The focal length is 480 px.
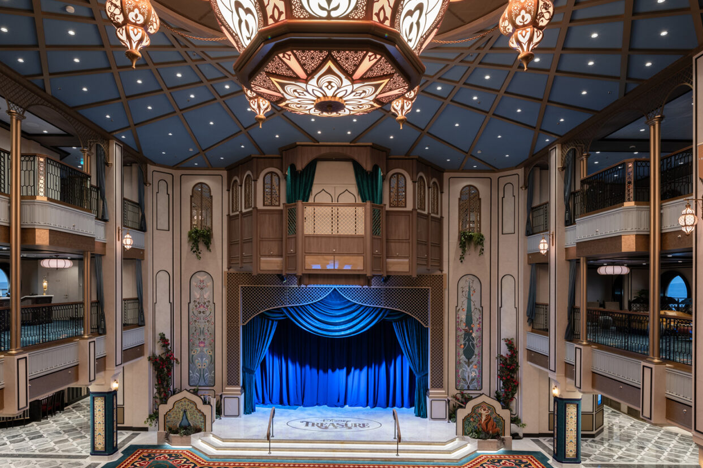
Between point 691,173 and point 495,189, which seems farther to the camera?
point 495,189

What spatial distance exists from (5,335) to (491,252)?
11.0 m

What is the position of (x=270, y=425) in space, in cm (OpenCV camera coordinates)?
(-180, 425, 1047)

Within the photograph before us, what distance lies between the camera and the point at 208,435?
36.0 feet

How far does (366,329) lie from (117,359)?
6456 mm

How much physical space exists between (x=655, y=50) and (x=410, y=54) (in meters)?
6.76

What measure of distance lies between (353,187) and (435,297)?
3.65 m

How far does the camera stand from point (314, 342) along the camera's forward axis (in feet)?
47.7

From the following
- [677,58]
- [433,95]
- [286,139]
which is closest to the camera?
[677,58]

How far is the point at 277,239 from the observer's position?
11.6 meters

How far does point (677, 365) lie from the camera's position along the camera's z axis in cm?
723

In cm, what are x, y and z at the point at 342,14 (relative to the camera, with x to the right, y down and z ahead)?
(-4, -90, 200)

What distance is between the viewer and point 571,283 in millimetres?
10293

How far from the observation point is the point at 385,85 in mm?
2409

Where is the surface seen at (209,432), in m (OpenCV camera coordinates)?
(-3.35, 4.69, 11.05)

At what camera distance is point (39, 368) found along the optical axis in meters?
7.71

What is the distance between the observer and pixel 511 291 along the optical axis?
1265cm

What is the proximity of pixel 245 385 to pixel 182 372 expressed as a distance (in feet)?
5.67

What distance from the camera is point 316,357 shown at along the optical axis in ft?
47.4

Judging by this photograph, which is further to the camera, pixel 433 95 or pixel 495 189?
pixel 495 189

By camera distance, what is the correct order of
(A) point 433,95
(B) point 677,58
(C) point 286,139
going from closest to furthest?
(B) point 677,58, (A) point 433,95, (C) point 286,139

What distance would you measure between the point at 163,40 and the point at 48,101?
2663mm

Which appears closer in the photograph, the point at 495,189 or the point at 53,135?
the point at 53,135
